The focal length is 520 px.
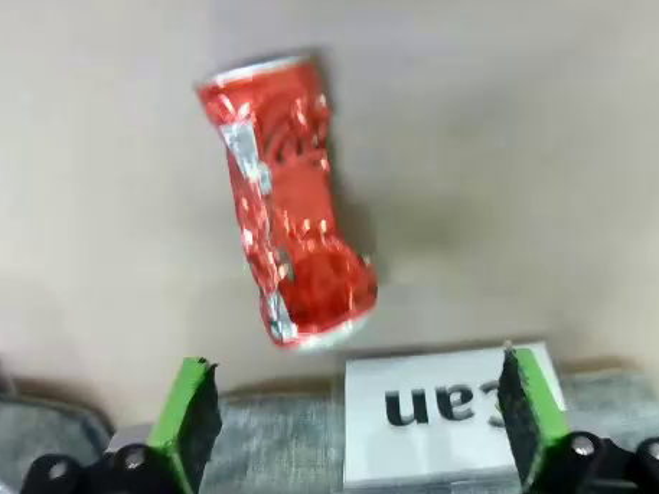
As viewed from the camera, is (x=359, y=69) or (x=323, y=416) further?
(x=323, y=416)

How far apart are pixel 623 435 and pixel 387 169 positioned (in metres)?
0.184

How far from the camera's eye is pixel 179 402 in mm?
135

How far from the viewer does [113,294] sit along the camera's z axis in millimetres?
277

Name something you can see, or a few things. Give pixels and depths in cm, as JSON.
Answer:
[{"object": "red can", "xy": [289, 219], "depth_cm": 21.8}]

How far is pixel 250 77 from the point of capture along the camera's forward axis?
0.191m

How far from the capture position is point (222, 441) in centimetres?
25.6

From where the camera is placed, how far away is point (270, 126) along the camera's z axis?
199 millimetres

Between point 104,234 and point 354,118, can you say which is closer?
point 354,118

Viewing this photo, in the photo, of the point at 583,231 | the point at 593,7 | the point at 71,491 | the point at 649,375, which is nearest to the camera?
the point at 71,491

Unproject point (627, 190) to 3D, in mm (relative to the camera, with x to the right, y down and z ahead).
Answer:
(157, -29, 243)

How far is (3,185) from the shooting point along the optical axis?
0.259m

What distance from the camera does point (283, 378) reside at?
288 mm

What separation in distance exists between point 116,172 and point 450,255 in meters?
0.177

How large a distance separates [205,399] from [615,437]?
0.205 meters

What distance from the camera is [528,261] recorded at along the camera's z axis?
25.8 cm

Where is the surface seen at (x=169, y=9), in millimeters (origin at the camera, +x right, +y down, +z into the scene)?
(-78, -114, 225)

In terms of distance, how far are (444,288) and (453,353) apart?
3.9 cm
